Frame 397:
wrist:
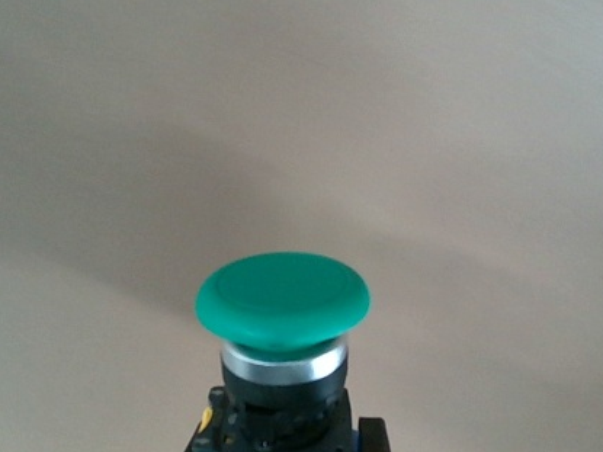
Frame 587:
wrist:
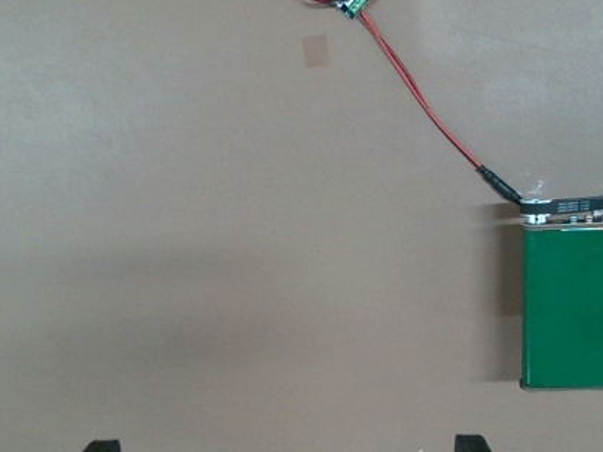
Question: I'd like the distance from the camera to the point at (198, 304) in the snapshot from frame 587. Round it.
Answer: about 61 cm

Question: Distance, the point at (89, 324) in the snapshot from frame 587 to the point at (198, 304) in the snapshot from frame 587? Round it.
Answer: about 13 cm

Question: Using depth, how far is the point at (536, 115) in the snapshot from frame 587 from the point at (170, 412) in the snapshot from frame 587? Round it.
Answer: about 50 cm

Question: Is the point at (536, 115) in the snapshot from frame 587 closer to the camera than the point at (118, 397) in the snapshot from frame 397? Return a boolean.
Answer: false

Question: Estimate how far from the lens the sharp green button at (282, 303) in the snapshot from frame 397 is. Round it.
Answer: about 13 cm

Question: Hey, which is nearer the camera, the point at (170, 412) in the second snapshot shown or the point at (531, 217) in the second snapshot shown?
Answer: the point at (531, 217) in the second snapshot shown

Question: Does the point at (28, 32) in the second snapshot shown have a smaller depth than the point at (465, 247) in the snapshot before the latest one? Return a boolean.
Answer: false

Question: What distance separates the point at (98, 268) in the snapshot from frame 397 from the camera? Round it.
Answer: about 24 cm

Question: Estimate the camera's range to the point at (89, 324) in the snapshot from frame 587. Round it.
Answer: about 63 cm

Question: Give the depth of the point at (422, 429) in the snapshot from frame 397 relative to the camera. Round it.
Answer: about 25 cm

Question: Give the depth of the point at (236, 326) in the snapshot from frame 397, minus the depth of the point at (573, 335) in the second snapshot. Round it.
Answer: -37 cm

